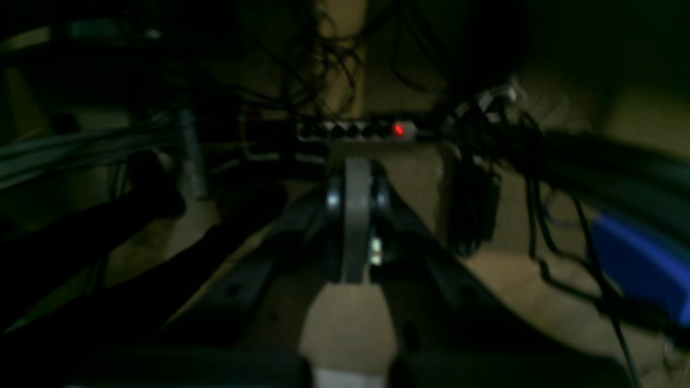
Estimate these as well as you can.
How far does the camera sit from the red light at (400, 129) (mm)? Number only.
740

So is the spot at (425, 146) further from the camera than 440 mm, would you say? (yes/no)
Yes.

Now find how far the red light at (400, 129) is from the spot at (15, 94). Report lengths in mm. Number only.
1152

